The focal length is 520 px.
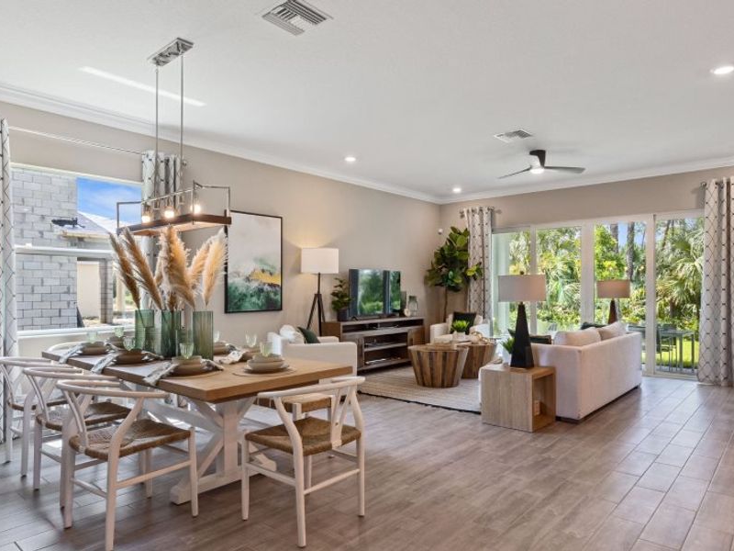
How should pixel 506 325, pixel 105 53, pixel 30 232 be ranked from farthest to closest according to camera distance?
pixel 506 325 > pixel 30 232 > pixel 105 53

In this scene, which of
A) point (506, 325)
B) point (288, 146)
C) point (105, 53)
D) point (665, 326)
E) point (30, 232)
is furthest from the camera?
point (506, 325)

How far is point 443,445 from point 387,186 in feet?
15.9

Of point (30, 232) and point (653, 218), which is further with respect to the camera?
point (653, 218)

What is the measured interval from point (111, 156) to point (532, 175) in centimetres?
539

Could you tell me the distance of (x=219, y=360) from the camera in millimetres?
3272

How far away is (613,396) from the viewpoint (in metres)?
5.25

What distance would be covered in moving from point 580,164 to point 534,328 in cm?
268

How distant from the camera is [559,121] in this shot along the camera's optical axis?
4.91m

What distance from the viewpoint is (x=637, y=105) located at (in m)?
4.45

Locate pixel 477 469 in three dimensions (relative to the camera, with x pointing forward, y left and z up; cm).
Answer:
(343, -74, -129)

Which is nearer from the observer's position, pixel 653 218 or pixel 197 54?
pixel 197 54

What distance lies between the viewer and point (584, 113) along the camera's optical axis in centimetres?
467

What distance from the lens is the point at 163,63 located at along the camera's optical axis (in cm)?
356

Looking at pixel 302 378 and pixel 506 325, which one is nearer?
pixel 302 378

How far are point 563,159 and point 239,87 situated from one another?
13.7 ft

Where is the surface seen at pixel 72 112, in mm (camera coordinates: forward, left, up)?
(4526, 2583, 1426)

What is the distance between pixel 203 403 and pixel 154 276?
867 mm

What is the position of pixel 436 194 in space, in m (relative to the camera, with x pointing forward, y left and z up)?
(8.84, -1.19, 1.39)

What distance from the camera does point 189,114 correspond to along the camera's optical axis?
4.70 meters

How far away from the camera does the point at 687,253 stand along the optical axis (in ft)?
22.1

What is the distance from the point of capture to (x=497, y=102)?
4.40m

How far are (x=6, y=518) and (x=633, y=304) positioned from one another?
282 inches
